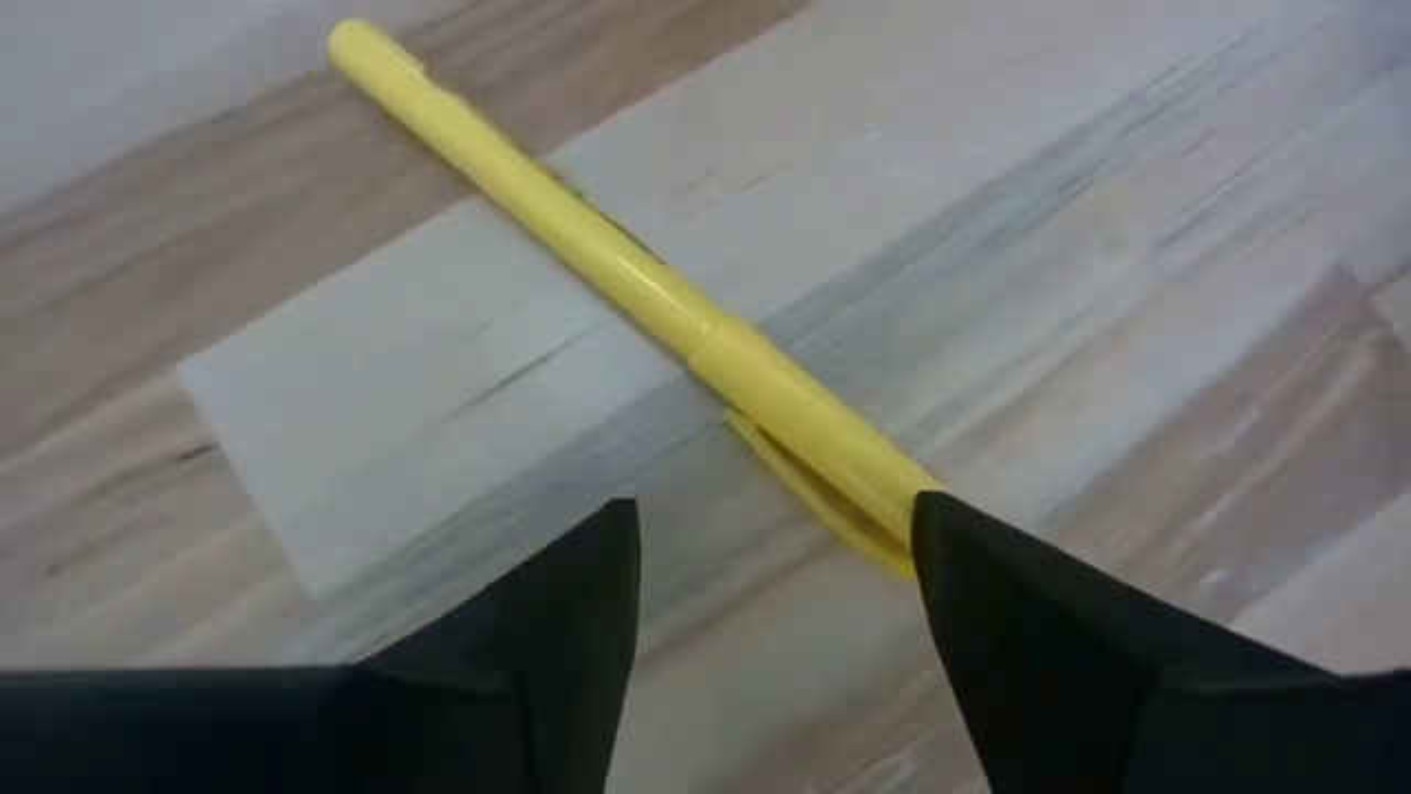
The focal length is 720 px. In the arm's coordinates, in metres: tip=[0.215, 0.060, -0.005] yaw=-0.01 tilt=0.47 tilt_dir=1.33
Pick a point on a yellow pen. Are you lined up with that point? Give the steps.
Yellow pen: pixel (825, 451)
Going straight down, the gripper lands at: (764, 524)
Offset right in the image ≈ 0.010 m
Offset up in the image ≈ 0.012 m
Image right, in the arm's axes = (cos(yaw), sin(yaw)) = (cos(-0.01), sin(-0.01)) = (1.000, -0.010)
Image up, in the arm's axes = (-sin(yaw), cos(yaw)) = (0.010, 1.000)
Move = offset right × image right + offset up × image up = 0.010 × (1.000, -0.010) + 0.012 × (0.010, 1.000) = (0.010, 0.012) m
Target = tip + move = (0.215, 0.060) + (0.010, 0.012) = (0.225, 0.072) m
Distance to move = √(0.010² + 0.012²) = 0.016 m
Lined up (within 0.02 m)? 0.016 < 0.02, so yes
